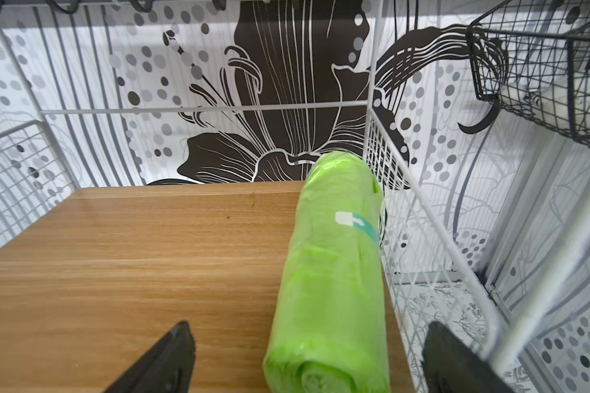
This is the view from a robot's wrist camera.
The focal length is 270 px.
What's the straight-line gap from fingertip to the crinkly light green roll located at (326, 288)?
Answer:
1.8cm.
